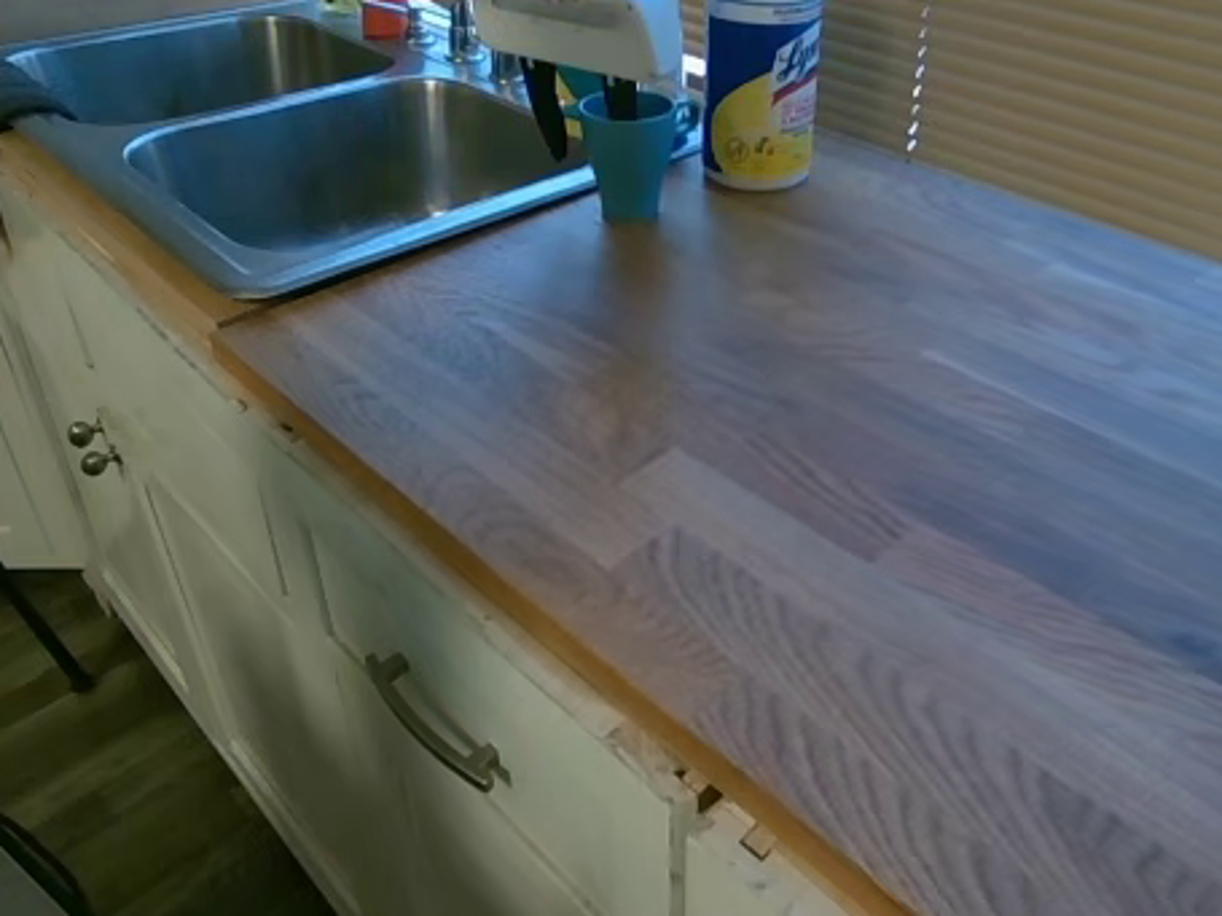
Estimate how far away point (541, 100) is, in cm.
91.7
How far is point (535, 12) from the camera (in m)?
0.857
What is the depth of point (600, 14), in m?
0.820
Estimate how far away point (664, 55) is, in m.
0.806
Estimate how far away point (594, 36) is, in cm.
83.1
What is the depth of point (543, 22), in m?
0.857
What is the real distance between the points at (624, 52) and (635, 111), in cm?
6.5
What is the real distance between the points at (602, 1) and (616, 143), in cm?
12.5
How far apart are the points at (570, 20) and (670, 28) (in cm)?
8.8
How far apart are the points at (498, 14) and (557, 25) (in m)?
0.067
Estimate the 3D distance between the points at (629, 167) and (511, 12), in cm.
16.0
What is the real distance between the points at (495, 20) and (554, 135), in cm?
10.9
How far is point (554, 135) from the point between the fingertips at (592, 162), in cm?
4.1
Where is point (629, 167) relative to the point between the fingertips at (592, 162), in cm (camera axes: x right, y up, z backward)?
3.4, -0.9, 2.5
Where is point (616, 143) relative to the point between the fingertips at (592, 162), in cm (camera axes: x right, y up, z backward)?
2.4, 0.8, 4.6
